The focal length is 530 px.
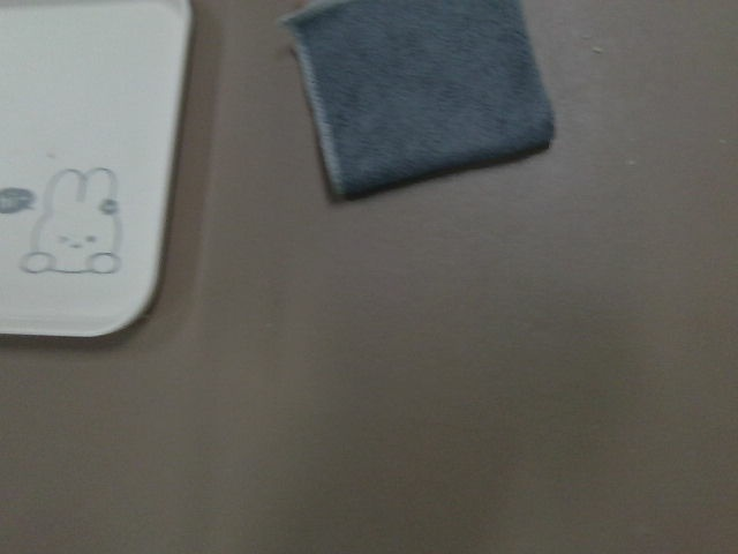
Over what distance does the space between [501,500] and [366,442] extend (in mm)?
71

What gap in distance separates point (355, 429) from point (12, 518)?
195mm

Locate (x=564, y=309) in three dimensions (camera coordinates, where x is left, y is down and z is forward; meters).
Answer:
(-0.099, 0.018, 0.271)

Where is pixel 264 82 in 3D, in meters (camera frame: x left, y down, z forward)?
(0.062, -0.113, 0.314)

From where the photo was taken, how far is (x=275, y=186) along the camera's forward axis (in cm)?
30.2

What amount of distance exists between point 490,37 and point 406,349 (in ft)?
0.57

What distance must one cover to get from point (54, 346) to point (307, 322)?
0.15m

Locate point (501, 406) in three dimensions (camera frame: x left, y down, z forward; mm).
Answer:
(-65, 66, 267)

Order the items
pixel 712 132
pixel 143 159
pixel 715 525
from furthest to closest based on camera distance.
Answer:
pixel 143 159
pixel 712 132
pixel 715 525

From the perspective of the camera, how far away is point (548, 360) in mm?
268

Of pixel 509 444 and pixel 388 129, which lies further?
pixel 388 129

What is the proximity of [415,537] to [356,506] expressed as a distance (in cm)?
3.2

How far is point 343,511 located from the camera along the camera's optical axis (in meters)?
0.27

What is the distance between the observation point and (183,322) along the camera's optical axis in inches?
11.61

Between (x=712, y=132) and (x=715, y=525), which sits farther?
(x=712, y=132)

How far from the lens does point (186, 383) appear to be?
0.29 metres

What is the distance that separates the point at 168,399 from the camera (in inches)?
11.37

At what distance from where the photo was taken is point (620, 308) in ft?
0.88

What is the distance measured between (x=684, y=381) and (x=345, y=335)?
0.17 m

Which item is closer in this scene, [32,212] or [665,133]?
[665,133]

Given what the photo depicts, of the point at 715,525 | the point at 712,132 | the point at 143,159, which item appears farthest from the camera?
the point at 143,159

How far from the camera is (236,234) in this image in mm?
300

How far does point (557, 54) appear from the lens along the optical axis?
295 mm
